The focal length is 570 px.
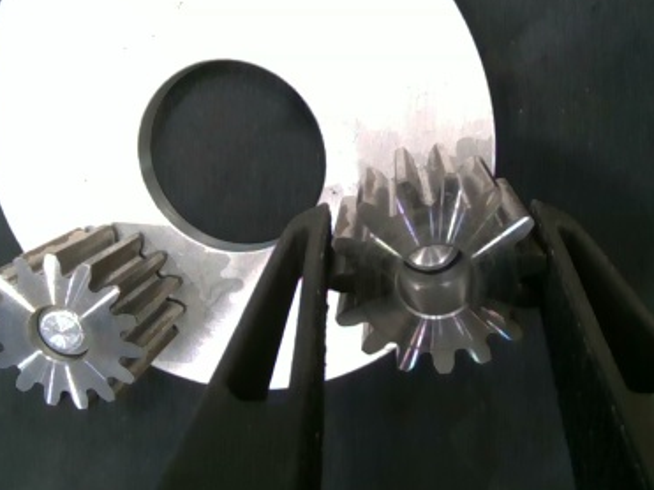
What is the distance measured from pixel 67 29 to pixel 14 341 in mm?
78

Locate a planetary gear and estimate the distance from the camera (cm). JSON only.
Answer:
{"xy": [429, 275], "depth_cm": 10.4}

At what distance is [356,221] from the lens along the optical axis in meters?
0.110

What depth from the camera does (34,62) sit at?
0.152 meters

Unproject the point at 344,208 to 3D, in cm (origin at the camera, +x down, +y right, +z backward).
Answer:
(-0.7, 0.4, -11.8)

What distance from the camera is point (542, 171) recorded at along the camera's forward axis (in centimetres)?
14.8

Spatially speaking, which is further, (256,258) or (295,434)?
(256,258)

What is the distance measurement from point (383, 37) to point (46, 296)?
10.1 centimetres

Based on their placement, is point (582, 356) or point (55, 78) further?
point (55, 78)

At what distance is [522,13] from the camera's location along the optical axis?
5.43 inches

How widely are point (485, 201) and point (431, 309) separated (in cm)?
2.2

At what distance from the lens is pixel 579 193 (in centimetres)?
14.8

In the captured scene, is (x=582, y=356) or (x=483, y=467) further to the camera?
(x=483, y=467)

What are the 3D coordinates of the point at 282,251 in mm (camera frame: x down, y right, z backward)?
(1, -8, -105)

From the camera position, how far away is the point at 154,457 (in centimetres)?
19.5

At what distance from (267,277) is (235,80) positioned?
7.4 cm

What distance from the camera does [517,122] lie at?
0.145 metres

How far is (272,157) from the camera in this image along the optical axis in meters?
0.158
